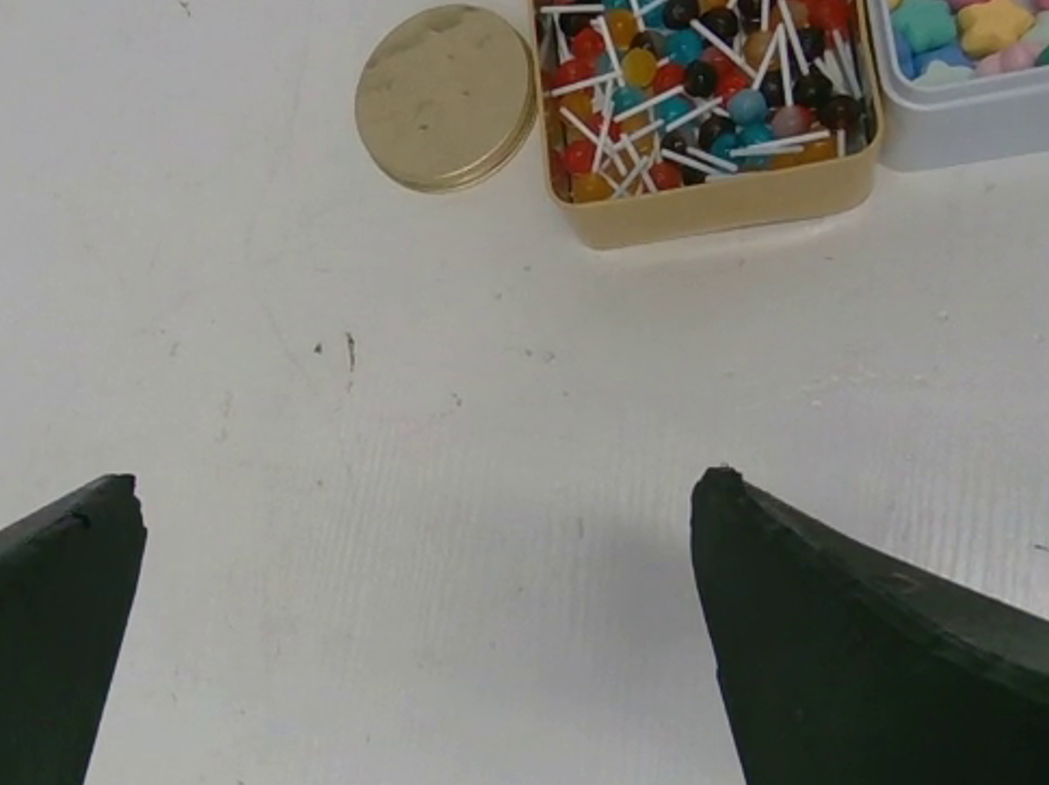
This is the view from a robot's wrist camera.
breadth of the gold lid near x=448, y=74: 81 mm
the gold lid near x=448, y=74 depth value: 407 mm
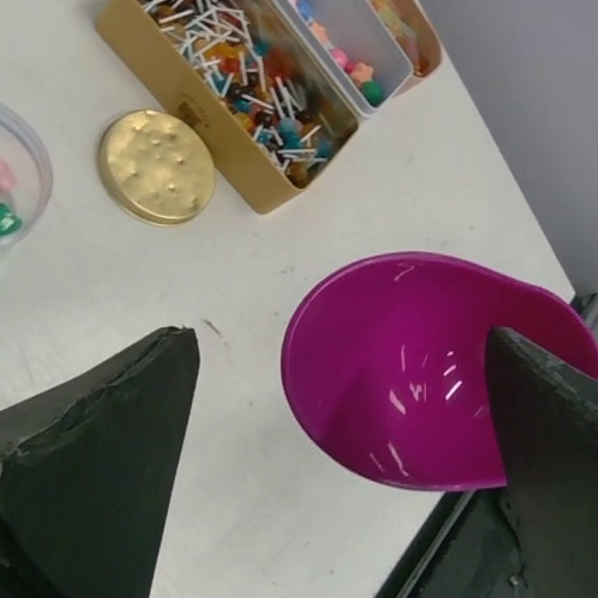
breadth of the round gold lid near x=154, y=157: 80 mm
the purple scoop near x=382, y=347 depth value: 147 mm
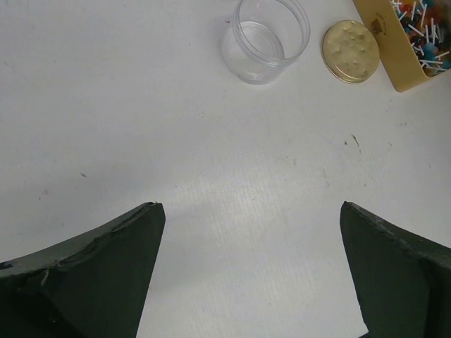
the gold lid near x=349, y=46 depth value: 397 mm
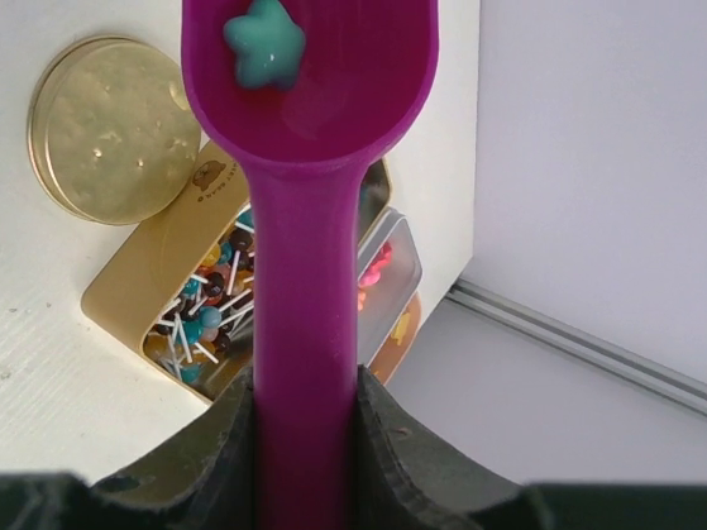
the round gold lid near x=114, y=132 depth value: 241 mm
